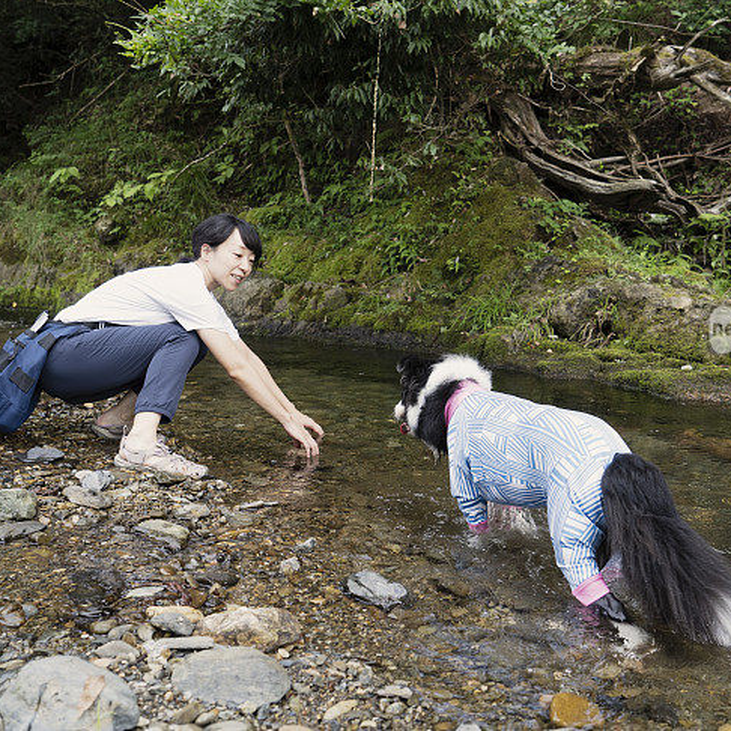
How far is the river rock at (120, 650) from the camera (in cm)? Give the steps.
Opposite edges: (94, 649), (140, 655)
True size ~ 14.1 cm
Size in the image = sqrt((140 - 94)**2 + (655 - 649)**2) = 46 px
Focal length ~ 700 px
Distance from the camera = focal length * true size / size in the image = 700 * 14.1 / 46 = 214.6 cm
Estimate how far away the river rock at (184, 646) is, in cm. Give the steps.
Opposite edges: (144, 650), (212, 638)
True size ~ 21.8 cm
Size in the image = sqrt((212 - 144)**2 + (650 - 638)**2) = 69 px
Distance from the camera = focal length * true size / size in the image = 700 * 21.8 / 69 = 221.2 cm
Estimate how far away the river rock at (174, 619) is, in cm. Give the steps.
Opposite edges: (146, 616), (203, 616)
True size ~ 18.8 cm
Size in the image = 203 - 146 = 57 px
Distance from the camera = focal length * true size / size in the image = 700 * 18.8 / 57 = 230.9 cm
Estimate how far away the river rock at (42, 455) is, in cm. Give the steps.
Opposite edges: (21, 456), (64, 456)
True size ~ 23.8 cm
Size in the image = 64 - 21 = 43 px
Distance from the camera = focal length * true size / size in the image = 700 * 23.8 / 43 = 387.4 cm
